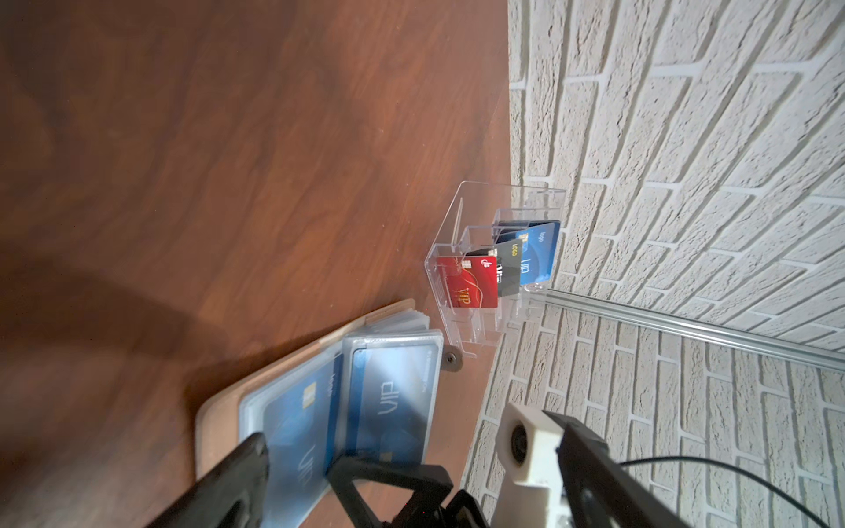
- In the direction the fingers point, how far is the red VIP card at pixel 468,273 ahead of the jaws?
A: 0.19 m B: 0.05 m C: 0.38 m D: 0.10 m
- A
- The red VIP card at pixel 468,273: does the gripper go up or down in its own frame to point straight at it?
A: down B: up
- A
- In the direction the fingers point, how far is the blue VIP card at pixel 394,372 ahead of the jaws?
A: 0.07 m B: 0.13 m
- A
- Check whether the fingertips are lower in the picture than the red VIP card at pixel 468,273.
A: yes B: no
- A
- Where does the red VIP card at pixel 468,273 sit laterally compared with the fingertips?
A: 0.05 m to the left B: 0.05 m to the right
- B
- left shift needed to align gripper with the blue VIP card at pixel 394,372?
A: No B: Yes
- B
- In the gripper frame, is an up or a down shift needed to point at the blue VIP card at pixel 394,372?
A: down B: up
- A
